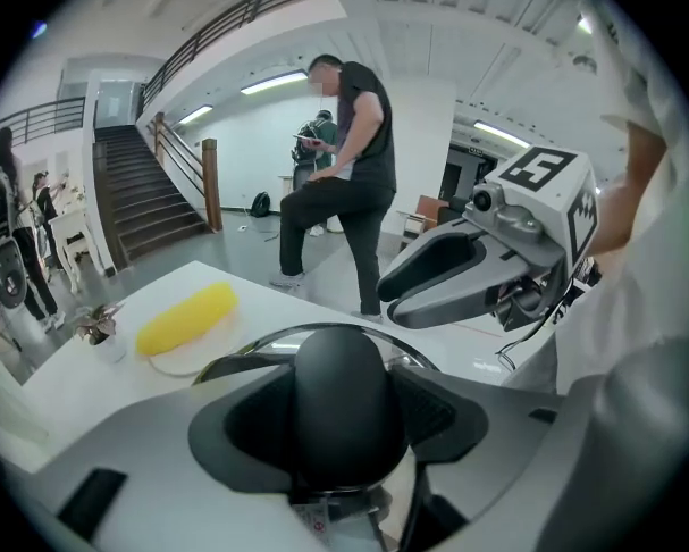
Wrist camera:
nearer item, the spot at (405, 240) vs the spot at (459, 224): the spot at (459, 224)
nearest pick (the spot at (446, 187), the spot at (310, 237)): the spot at (310, 237)
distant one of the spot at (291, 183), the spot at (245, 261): the spot at (291, 183)
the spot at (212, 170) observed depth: 1.74 meters
